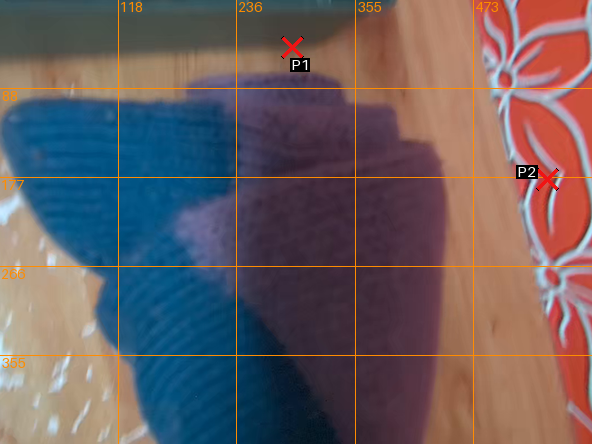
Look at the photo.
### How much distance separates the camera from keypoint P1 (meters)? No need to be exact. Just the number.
0.31

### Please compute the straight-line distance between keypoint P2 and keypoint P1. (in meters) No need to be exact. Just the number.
0.34

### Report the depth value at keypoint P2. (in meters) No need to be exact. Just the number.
0.45

